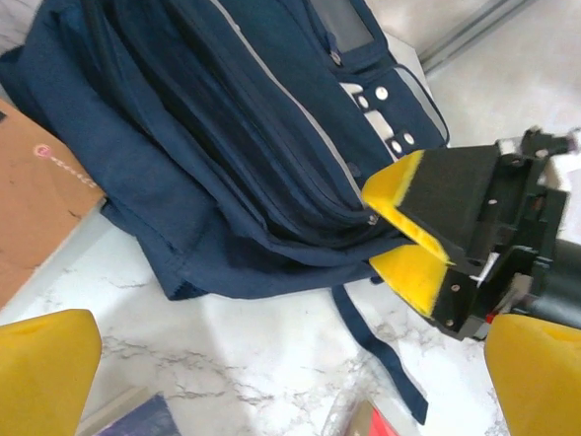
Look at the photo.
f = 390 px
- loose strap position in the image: (379, 342)
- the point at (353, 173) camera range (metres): 0.327
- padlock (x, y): no padlock in view
